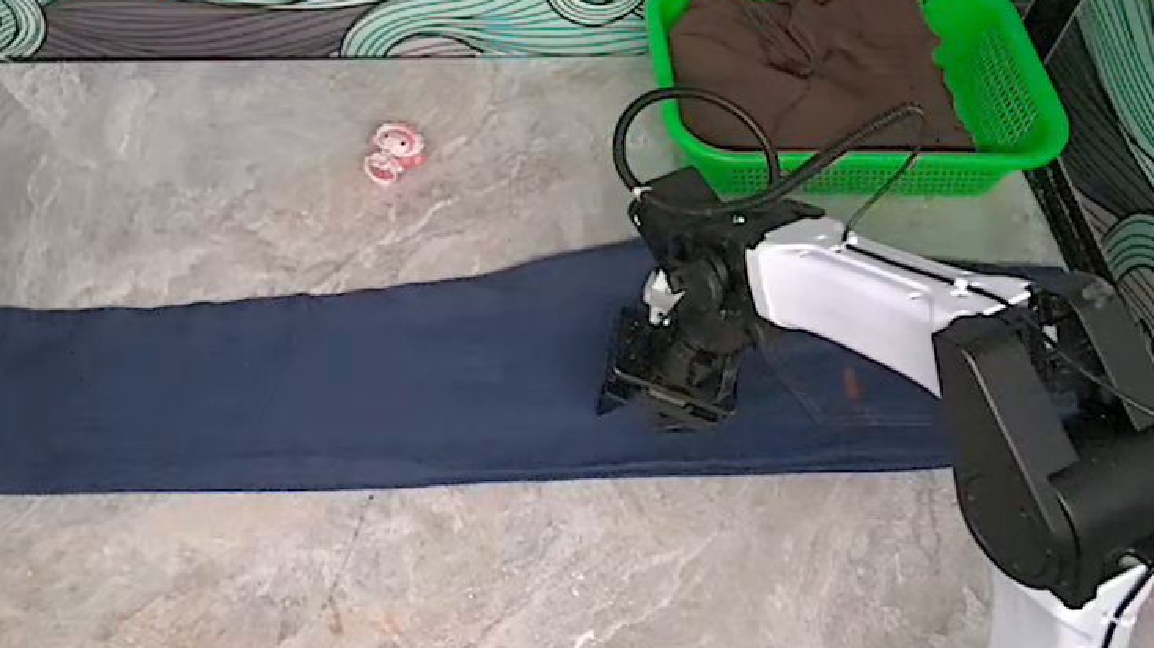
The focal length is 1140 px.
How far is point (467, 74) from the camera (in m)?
1.256
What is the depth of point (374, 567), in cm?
88.8
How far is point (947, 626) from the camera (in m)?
0.862
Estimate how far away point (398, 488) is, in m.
0.931
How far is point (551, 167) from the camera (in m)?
1.165
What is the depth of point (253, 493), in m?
0.929
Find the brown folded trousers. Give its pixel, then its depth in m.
(826, 60), 1.157 m
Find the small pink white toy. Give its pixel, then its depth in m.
(395, 147), 1.134 m
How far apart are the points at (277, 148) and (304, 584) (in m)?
0.456
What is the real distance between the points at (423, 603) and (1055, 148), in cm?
70.1
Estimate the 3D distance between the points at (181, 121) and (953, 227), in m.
0.786
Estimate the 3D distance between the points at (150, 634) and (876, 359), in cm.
56.4
